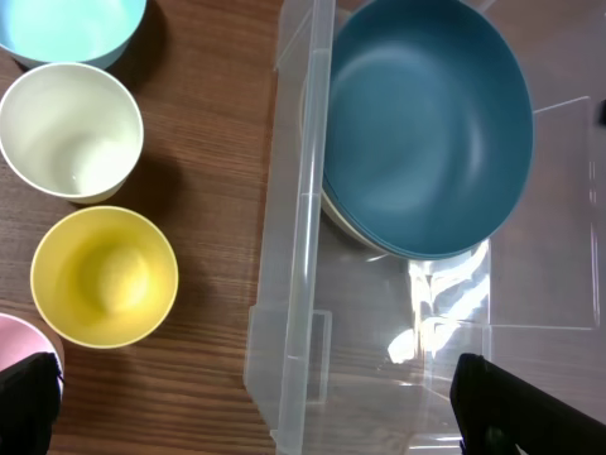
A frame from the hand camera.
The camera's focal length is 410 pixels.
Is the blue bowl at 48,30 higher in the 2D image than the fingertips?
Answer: Yes.
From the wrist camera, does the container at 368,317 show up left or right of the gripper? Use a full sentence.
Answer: In this image, the container at 368,317 sits on the gripper's right.
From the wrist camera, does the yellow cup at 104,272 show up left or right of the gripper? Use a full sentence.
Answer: In this image, the yellow cup at 104,272 sits on the gripper's left.
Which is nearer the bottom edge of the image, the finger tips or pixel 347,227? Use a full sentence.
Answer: The finger tips are nearer the bottom of the image than pixel 347,227.
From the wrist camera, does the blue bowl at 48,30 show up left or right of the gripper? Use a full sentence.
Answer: In this image, the blue bowl at 48,30 sits on the gripper's left.
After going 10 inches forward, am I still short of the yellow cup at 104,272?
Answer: no
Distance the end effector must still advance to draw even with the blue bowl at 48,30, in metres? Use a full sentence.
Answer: The remaining forward travel before the fingers are even with the blue bowl at 48,30 is 0.269 metres.
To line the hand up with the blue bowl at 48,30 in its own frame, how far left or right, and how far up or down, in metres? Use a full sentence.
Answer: To center the blue bowl at 48,30 on the tool axis, the gripper moves 0.158 metres to the left and 0.071 metres up.
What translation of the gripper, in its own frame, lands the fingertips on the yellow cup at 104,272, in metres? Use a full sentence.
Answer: In the gripper's frame, the offset from the fingertips to the yellow cup at 104,272 is 0.112 metres to the left, 0.086 metres down and 0.181 metres forward.
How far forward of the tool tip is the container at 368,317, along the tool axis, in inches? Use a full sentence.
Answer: Looking down the gripper's axis, the fingertips are behind the container at 368,317 by 8.5 inches.
